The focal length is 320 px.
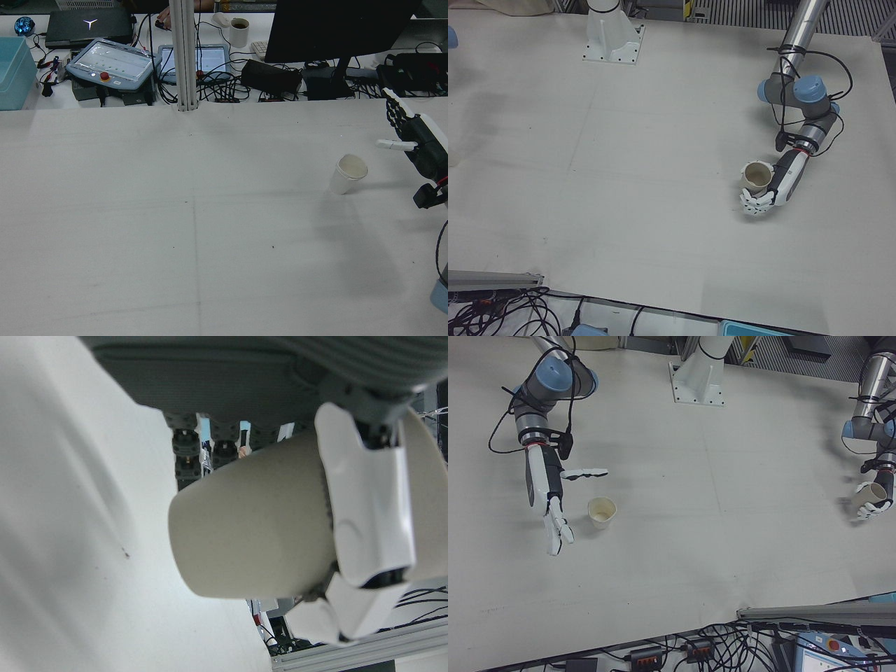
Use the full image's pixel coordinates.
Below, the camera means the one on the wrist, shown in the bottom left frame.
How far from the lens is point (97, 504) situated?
0.726ft

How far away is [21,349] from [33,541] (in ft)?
0.382

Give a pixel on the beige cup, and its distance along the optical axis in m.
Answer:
(258, 525), 0.106 m

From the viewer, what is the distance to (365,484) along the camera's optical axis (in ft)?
0.248

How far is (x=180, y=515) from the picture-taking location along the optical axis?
12.2 cm

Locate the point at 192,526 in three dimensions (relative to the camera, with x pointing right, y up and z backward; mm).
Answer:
(-12, -9, -118)

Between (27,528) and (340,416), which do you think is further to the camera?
(27,528)

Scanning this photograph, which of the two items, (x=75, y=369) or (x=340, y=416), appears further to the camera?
(x=75, y=369)

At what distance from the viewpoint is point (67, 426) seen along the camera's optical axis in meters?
0.213

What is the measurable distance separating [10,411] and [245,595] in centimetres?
15.0

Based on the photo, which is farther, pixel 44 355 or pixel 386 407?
pixel 44 355

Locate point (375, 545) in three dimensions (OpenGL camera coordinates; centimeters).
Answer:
(3.5, -1.0, -7.6)

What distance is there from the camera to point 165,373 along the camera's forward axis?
8.2cm

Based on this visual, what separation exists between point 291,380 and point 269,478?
1.31 inches

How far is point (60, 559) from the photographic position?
171mm

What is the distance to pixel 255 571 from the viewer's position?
0.110 metres

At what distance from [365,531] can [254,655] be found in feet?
1.918

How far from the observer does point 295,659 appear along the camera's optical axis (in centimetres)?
73.1
